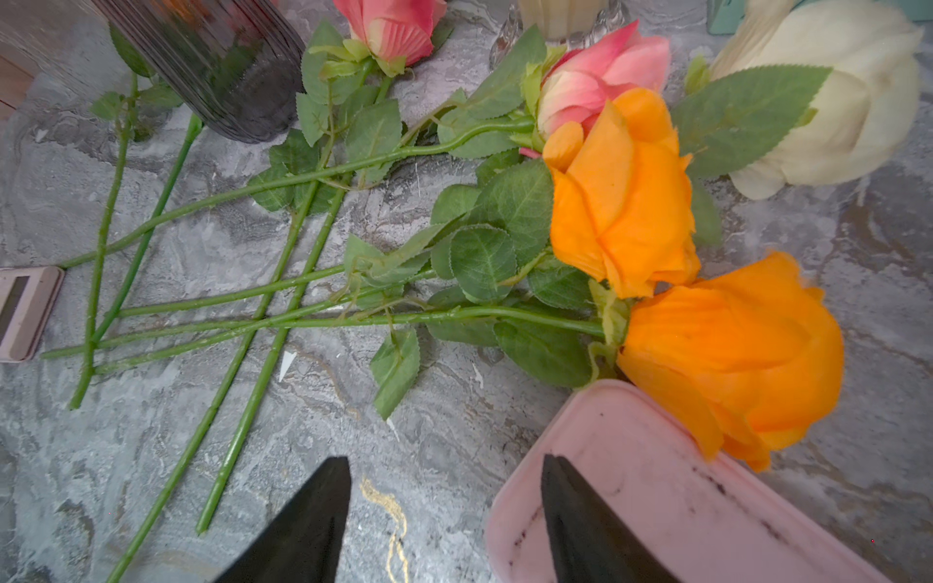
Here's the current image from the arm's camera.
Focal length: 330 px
To put the pink case at pixel 714,523 at the image centre by turning the camera, should the camera turn left or right? Right.
Which way, left or right, is the correct direction to pan the camera to centre the orange rose at pixel 734,345? Right.
Would a person facing the camera need to reach to their left to get the orange rose at pixel 734,345? Yes.
